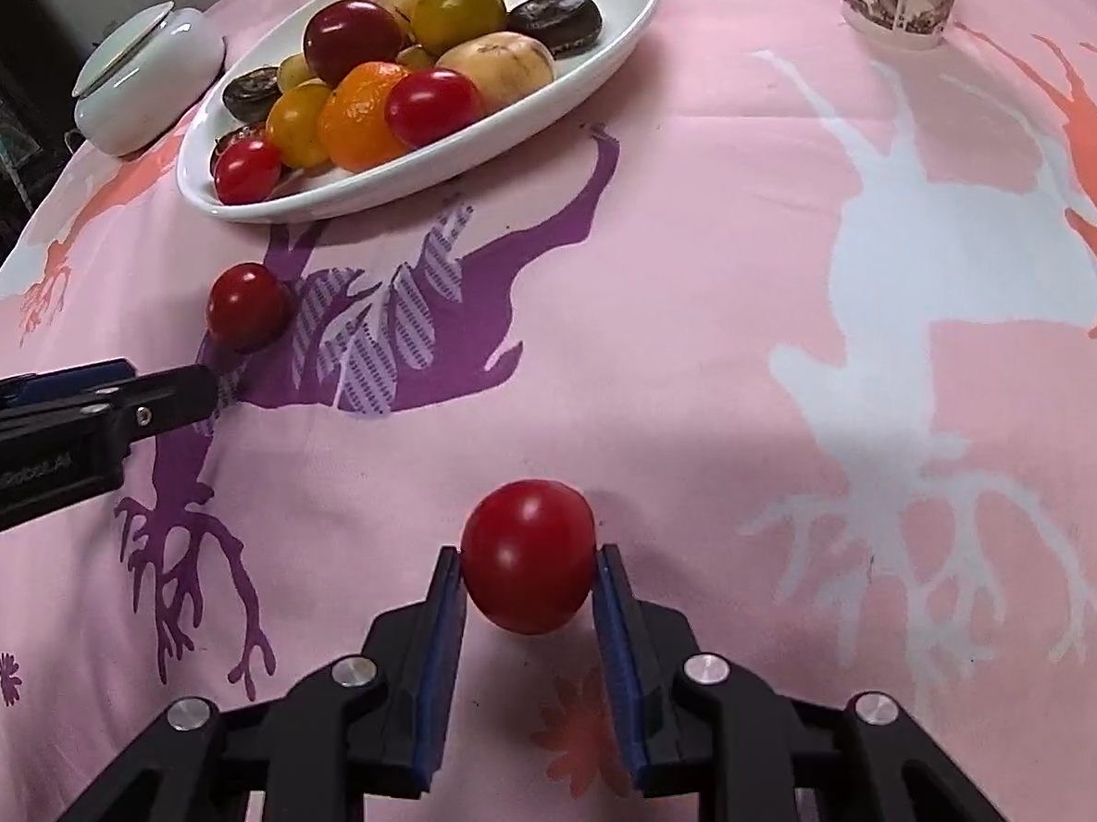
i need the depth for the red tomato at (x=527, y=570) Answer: Looks like 11 cm.
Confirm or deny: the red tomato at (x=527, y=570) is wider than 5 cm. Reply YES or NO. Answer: NO
